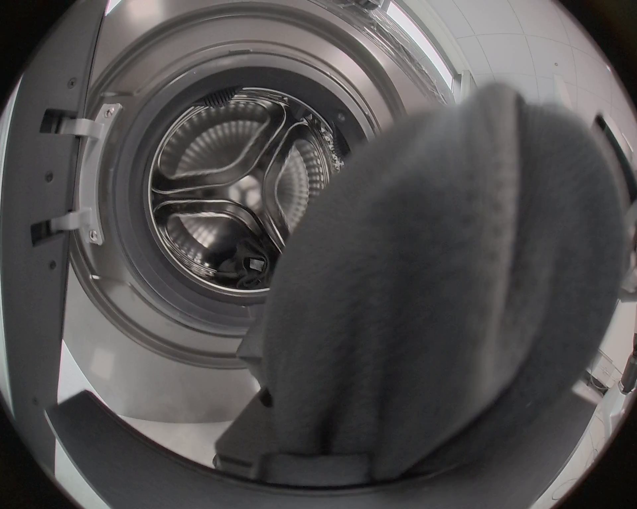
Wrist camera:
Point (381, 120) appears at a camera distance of 18.7 centimetres.
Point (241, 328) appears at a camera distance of 19.5 centimetres.
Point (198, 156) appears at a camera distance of 31.9 centimetres.
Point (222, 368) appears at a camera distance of 19.7 centimetres.
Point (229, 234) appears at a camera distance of 41.7 centimetres.
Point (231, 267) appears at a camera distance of 31.7 centimetres.
